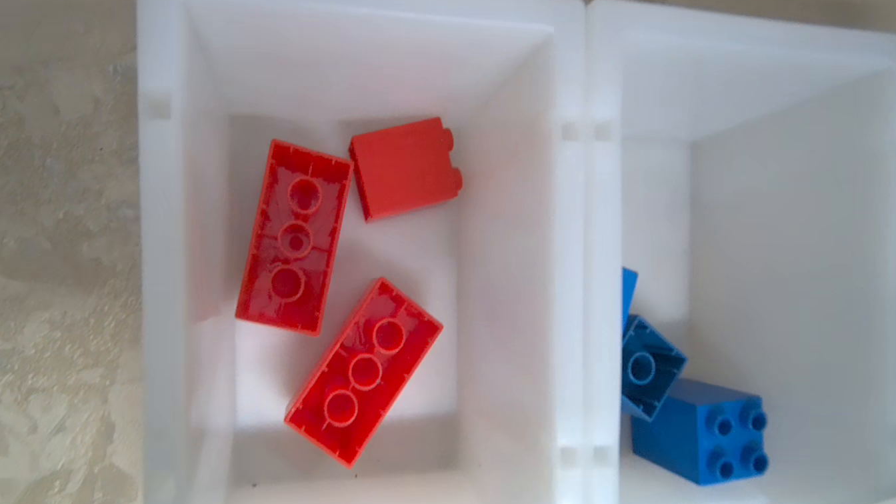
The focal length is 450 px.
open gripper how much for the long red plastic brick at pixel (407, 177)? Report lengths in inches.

Roughly 1.5 in.

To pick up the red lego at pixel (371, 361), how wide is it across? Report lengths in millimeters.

Roughly 31 mm.

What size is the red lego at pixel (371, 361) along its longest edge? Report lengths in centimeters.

Roughly 6.3 cm.

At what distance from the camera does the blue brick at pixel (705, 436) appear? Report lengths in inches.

Roughly 7.1 in.

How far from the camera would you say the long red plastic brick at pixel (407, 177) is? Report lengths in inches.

Roughly 7.1 in.

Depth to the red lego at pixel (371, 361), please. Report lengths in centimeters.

Roughly 17.6 cm.

